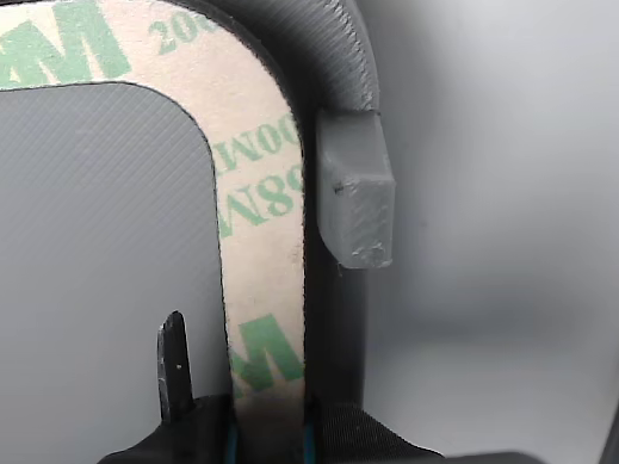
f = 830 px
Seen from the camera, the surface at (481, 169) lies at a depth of 6.8 inches.
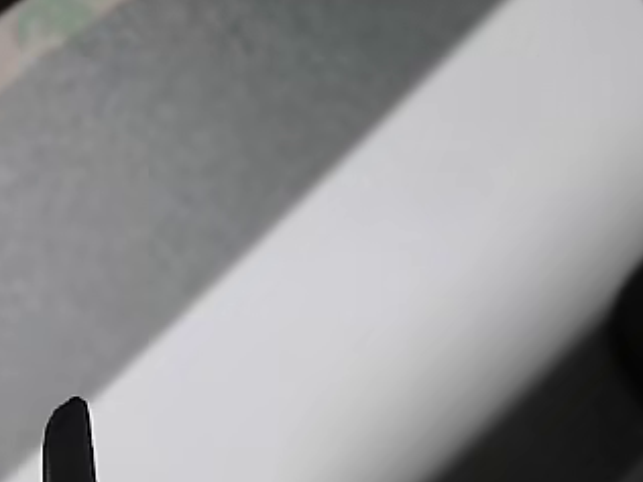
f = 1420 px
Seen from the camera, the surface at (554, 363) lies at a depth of 13.0 inches.
